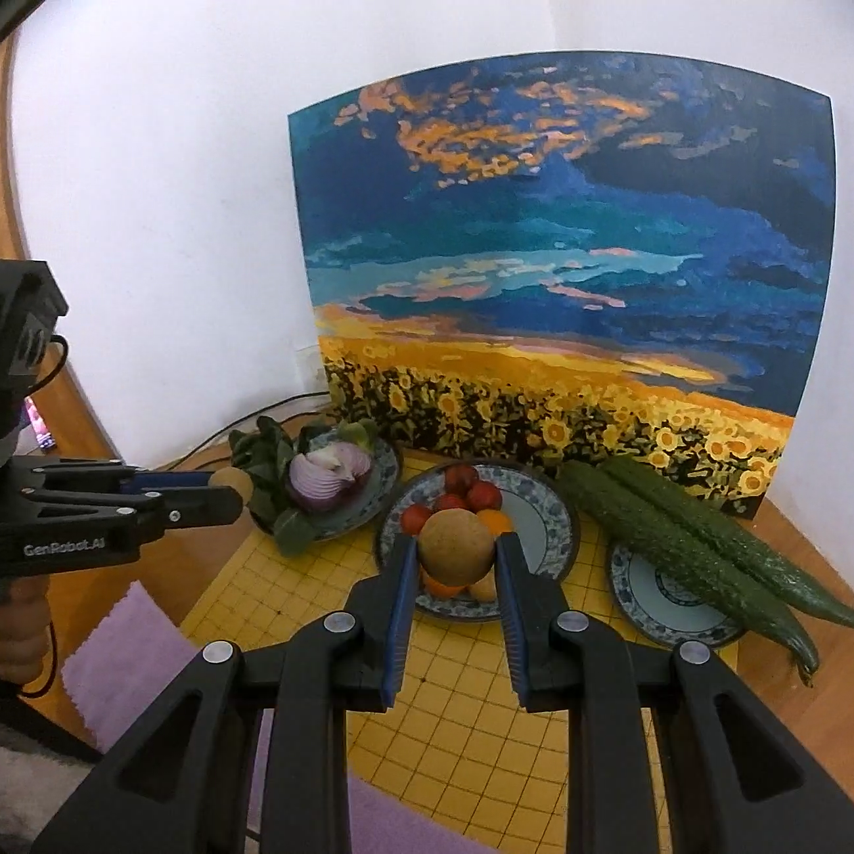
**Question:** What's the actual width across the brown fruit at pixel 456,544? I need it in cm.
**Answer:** 2.3 centimeters.

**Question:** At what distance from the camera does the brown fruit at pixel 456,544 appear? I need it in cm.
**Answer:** 11.2 centimeters.

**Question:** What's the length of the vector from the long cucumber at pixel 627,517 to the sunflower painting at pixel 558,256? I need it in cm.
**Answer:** 20.9 centimeters.

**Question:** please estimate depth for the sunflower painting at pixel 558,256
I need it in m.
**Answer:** 0.286 meters.

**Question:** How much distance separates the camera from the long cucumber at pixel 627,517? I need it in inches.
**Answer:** 11.4 inches.

